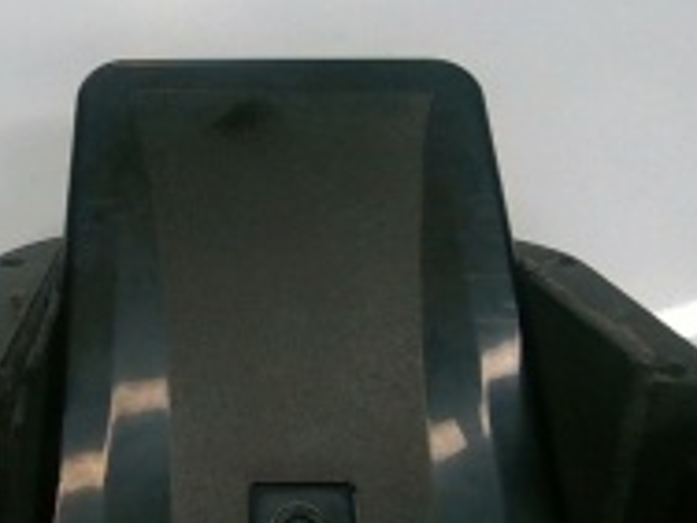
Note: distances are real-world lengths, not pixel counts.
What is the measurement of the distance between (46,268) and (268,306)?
0.026 meters

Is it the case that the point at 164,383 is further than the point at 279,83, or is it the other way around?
the point at 279,83

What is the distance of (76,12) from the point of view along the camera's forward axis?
5.63 inches

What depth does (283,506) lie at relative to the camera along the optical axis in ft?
0.251

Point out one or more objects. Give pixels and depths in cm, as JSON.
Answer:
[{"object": "dark eraser", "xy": [279, 402], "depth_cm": 8.2}]

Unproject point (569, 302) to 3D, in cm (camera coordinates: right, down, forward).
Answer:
(2.2, 0.4, 8.7)

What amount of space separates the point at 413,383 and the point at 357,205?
0.88 inches

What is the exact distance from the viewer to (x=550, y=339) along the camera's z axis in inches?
3.54

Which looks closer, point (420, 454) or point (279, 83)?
point (420, 454)

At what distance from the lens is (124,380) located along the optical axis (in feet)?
0.264

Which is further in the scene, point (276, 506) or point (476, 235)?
point (476, 235)

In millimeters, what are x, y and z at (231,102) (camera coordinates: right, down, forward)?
(-15, -20, 101)

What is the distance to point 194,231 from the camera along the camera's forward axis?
0.091 m

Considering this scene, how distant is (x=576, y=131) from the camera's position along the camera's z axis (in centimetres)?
14.6

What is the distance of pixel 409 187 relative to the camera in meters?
0.098

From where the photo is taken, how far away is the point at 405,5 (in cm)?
15.3
